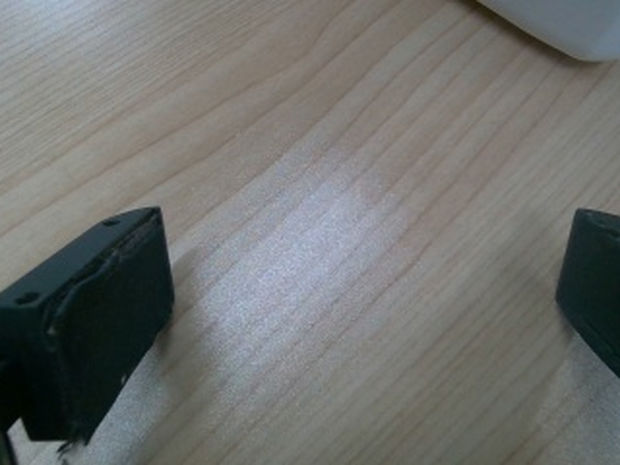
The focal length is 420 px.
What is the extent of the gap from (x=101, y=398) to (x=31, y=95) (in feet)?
0.328

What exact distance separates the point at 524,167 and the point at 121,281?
0.333ft

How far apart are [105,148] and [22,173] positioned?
0.87 inches

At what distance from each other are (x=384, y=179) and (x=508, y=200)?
0.109 feet

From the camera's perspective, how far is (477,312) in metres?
0.096

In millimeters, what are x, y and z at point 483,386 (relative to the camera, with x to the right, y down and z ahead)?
(38, 34, 90)

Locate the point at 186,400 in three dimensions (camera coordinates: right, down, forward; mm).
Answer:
(-26, 36, 93)

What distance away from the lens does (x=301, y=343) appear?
0.315 feet

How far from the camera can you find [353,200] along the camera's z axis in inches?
4.31

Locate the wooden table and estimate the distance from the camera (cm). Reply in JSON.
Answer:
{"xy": [221, 117], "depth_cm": 12.2}

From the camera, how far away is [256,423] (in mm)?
90

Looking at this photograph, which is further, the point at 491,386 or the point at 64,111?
the point at 64,111

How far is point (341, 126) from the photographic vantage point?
0.390 feet

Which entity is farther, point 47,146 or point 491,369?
point 47,146

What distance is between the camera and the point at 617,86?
12.0cm

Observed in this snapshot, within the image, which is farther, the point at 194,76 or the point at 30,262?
the point at 194,76

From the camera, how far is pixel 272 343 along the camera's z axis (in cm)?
9.7

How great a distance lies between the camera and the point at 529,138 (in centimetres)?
11.5
